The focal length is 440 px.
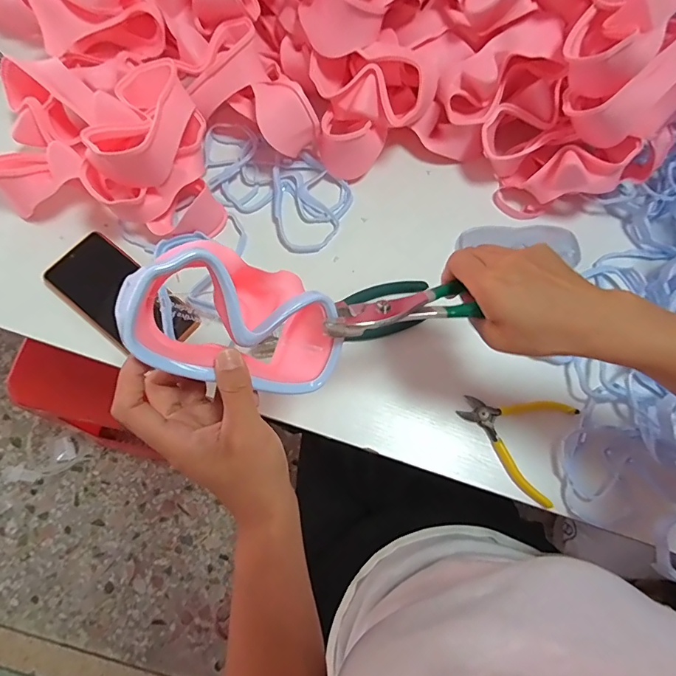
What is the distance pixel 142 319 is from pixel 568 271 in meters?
0.30

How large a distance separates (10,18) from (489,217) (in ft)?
2.17

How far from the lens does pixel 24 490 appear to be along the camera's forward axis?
1.14 metres

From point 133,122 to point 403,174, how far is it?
31.0 centimetres

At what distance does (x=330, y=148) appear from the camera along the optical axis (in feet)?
1.62

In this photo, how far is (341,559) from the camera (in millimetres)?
611

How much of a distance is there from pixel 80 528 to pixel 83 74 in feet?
3.51

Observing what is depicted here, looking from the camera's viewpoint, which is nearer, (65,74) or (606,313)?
(606,313)

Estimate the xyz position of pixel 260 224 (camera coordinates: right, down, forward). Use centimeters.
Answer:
(-9.3, -13.5, 52.5)

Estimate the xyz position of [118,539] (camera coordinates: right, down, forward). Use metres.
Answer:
(-0.560, 0.513, 1.123)

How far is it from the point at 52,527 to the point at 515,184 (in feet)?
4.24

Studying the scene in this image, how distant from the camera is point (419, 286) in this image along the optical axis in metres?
0.50

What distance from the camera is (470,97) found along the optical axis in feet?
1.69

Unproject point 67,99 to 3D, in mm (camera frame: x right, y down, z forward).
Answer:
(-295, -260, 480)

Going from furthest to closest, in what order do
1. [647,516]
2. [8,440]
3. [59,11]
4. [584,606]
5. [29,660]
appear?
[8,440] > [29,660] > [59,11] > [647,516] > [584,606]

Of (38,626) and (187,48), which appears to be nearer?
(187,48)

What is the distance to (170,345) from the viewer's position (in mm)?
287

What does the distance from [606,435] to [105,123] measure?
59.3 cm

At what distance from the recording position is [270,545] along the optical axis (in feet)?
0.95

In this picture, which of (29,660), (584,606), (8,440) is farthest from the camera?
(8,440)

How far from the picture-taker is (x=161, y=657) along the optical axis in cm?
105.4

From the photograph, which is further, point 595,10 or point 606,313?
point 595,10

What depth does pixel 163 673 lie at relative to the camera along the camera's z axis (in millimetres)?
1044
